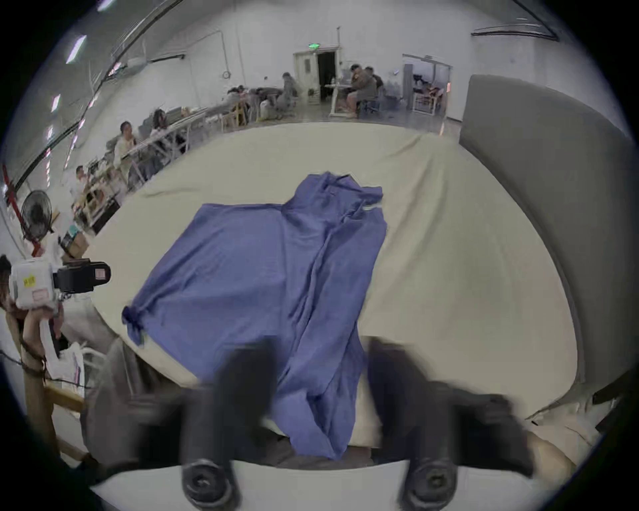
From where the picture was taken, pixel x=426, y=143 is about 767 mm away.
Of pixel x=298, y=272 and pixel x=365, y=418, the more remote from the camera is pixel x=298, y=272.
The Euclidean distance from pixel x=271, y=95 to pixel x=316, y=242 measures 4837 mm.
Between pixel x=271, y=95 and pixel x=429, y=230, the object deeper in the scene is pixel x=271, y=95.
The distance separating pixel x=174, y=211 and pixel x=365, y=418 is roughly 742 mm.
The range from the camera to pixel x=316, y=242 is 357 mm.
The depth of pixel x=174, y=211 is 513 mm.
